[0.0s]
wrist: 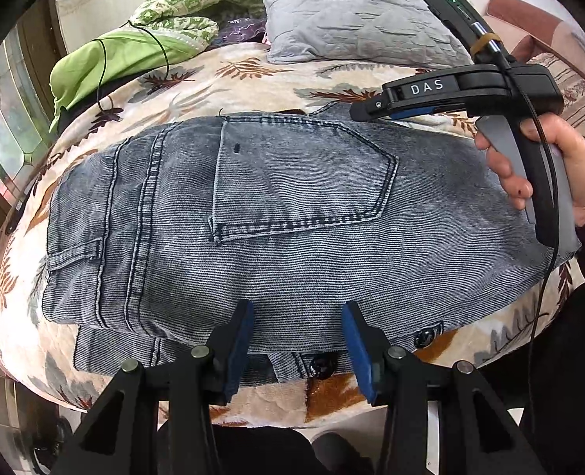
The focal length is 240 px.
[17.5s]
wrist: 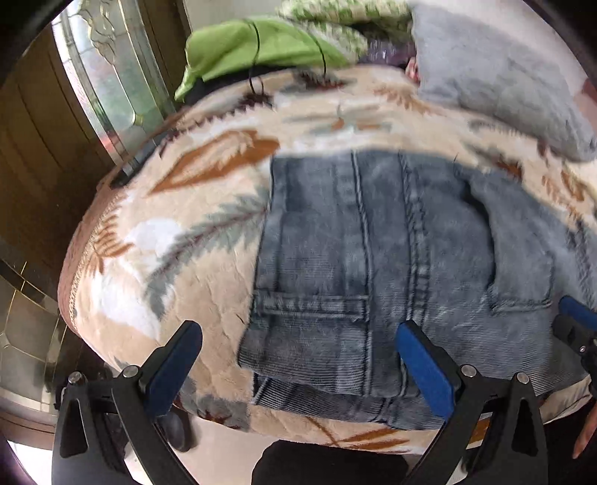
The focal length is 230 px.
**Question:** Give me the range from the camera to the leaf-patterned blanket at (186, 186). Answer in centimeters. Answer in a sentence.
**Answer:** The leaf-patterned blanket at (186, 186) has a depth from the camera of 21.9 cm.

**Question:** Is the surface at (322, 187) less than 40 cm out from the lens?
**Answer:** Yep

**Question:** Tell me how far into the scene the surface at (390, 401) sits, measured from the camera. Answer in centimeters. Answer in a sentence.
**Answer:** The distance from the camera to the surface at (390, 401) is 10.0 cm.

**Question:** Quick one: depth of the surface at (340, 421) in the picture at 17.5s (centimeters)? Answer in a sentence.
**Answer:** The camera depth at the surface at (340, 421) in the picture at 17.5s is 11.7 cm.

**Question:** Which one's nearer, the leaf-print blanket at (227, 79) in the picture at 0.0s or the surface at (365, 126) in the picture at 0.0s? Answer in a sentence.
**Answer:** When the leaf-print blanket at (227, 79) in the picture at 0.0s and the surface at (365, 126) in the picture at 0.0s are compared by distance to the camera, the closer is the surface at (365, 126) in the picture at 0.0s.

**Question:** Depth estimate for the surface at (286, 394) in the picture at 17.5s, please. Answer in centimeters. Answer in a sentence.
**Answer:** The depth of the surface at (286, 394) in the picture at 17.5s is 11.0 cm.

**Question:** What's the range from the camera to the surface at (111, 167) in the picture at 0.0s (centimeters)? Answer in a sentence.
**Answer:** Looking through the camera, the surface at (111, 167) in the picture at 0.0s is about 12.8 cm away.

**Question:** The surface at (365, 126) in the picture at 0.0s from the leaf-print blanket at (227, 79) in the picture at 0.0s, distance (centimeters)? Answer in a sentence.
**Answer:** The direct distance between the surface at (365, 126) in the picture at 0.0s and the leaf-print blanket at (227, 79) in the picture at 0.0s works out to 29.3 cm.

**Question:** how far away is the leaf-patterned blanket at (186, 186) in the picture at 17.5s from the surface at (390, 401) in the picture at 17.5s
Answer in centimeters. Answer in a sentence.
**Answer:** Measured point to point, the surface at (390, 401) in the picture at 17.5s and the leaf-patterned blanket at (186, 186) in the picture at 17.5s are 26.0 cm apart.

